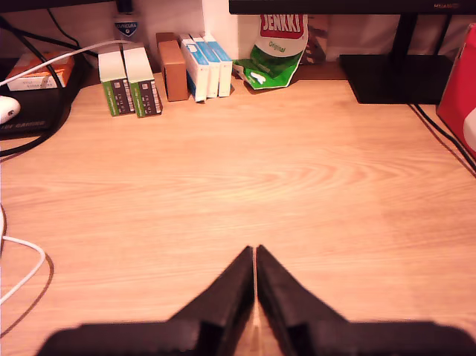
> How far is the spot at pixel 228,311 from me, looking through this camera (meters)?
0.084 m
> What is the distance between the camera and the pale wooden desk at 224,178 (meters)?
0.350 m
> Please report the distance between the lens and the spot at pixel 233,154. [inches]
15.1 in
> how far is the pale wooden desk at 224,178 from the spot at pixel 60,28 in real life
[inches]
15.6 in
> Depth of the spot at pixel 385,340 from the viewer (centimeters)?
5.3 cm
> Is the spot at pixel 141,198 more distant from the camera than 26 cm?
yes
